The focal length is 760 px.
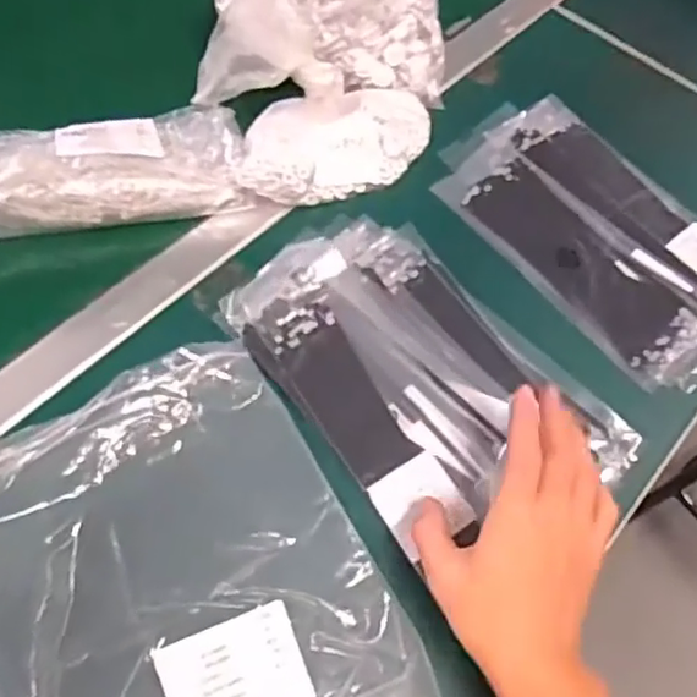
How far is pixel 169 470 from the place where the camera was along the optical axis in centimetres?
50.1

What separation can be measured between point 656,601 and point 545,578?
2.908 ft

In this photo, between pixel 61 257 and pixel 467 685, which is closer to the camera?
pixel 467 685

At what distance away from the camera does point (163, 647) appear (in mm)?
450

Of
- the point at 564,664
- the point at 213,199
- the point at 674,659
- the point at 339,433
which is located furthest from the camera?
the point at 674,659

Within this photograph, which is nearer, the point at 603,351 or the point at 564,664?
the point at 564,664

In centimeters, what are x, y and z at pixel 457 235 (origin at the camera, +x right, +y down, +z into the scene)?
(9.0, -9.3, 62.1)

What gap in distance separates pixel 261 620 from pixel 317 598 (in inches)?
1.41

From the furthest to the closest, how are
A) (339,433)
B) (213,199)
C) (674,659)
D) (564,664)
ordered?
1. (674,659)
2. (213,199)
3. (339,433)
4. (564,664)

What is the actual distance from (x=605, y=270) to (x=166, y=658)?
42.6 cm

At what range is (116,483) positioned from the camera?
490mm

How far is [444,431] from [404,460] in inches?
1.32

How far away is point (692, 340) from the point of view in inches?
22.51

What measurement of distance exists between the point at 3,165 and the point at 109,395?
0.211 m

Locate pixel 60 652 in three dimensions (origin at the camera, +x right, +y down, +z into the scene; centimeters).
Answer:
(-16.4, 17.3, 43.7)

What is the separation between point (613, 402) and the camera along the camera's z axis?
21.34 inches

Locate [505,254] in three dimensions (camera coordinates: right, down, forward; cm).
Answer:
(12.8, -7.6, 61.2)

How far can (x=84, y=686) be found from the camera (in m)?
0.430

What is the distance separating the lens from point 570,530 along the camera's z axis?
0.434 m

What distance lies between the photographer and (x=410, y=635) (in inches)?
18.05

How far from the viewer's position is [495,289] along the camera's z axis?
59.5cm

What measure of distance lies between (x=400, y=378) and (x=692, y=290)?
251 mm

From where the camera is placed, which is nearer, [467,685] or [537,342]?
[467,685]
